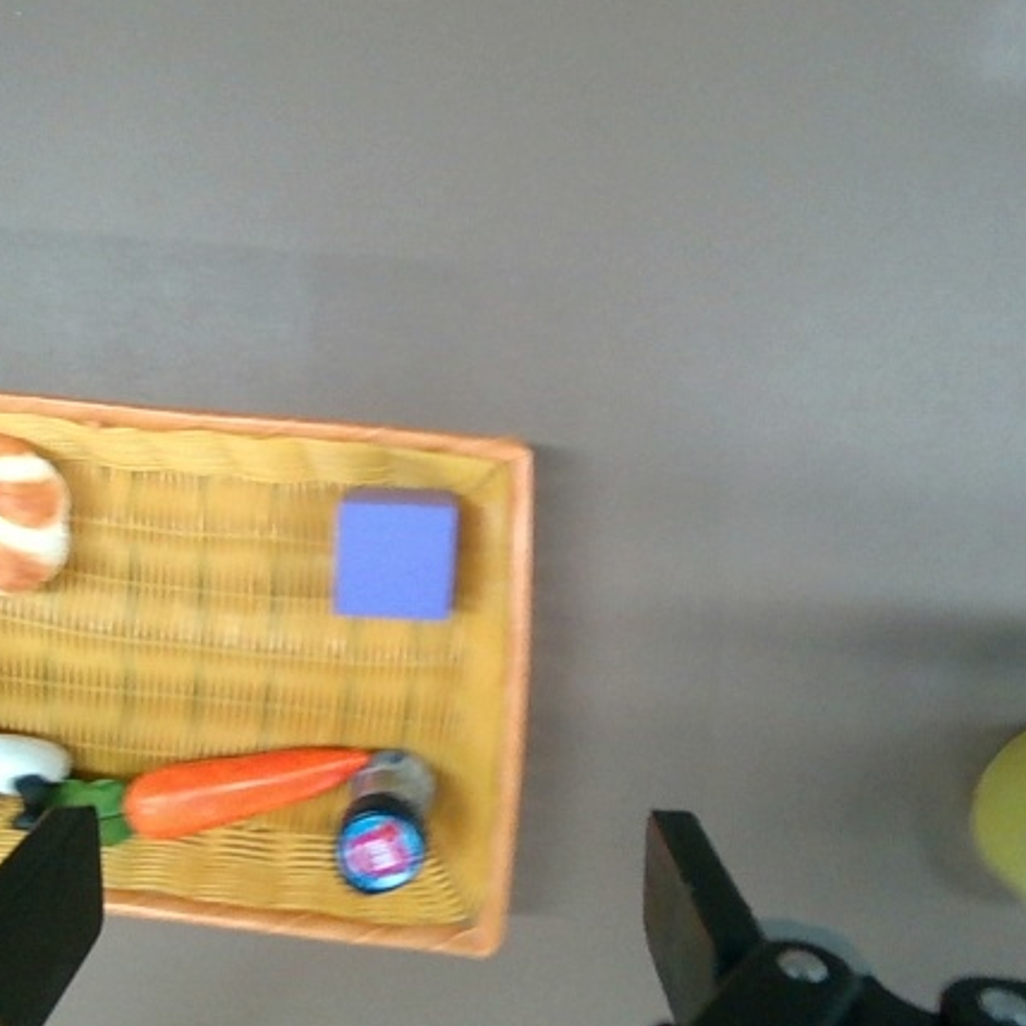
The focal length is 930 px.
In the frame, is the purple cube at pixel x=393, y=575 to the right or to the left of the yellow basket at pixel x=187, y=637? Answer: right
To get to the carrot, must the small bottle move right or left in the picture? Answer: left
To place the small bottle at the croissant, which direction across the image would it travel, left or right? Answer: left
Is the small bottle narrow enough for gripper fingers that max out at 5 cm? Answer: yep
If the robot picked up the small bottle, which way would it have to carry it in the image to reach the purple cube at pixel x=393, y=575, down or up? Answer: up
To land on the croissant, should the small bottle move up or down on screen? Answer: up
